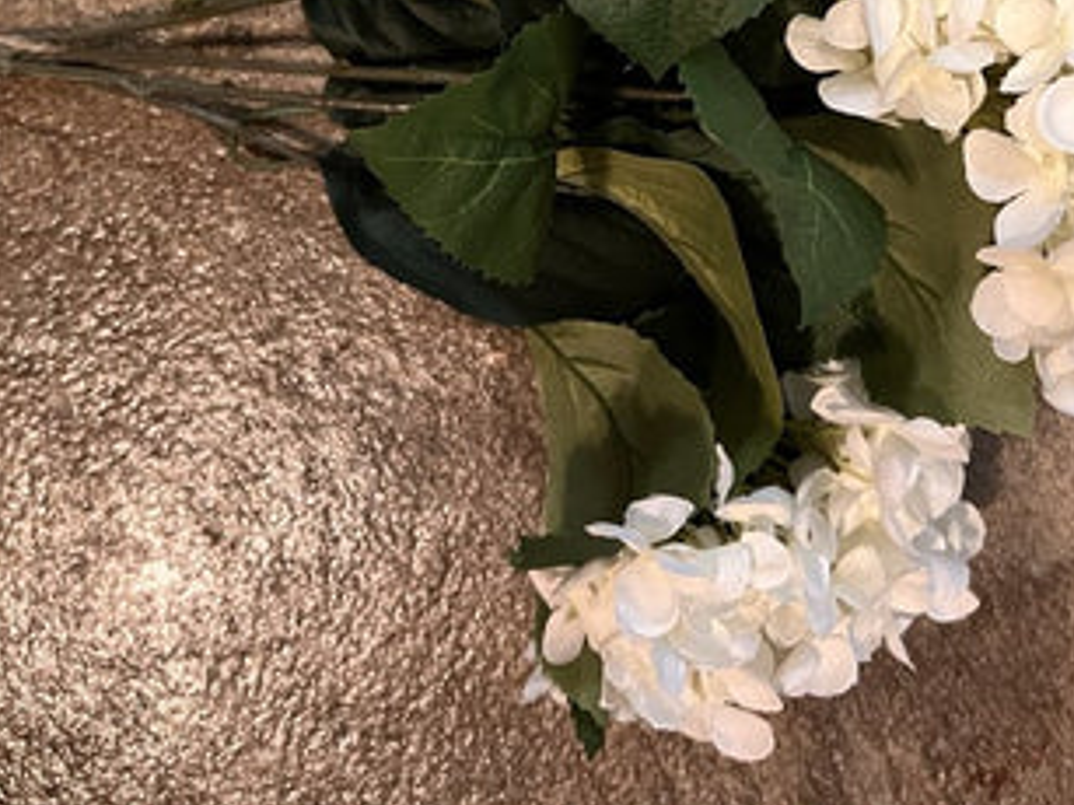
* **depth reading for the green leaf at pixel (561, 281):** 71.3 cm
